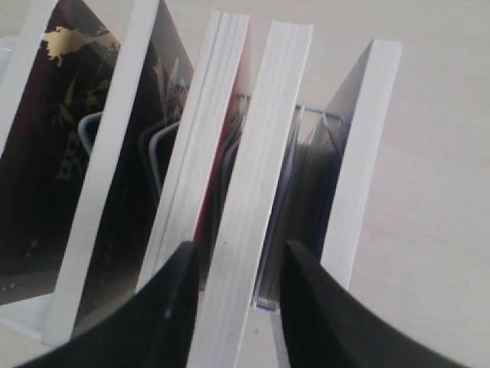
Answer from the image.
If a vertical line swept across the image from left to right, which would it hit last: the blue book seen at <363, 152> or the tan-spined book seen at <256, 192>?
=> the blue book
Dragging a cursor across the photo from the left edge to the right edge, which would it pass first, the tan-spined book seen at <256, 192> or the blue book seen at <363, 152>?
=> the tan-spined book
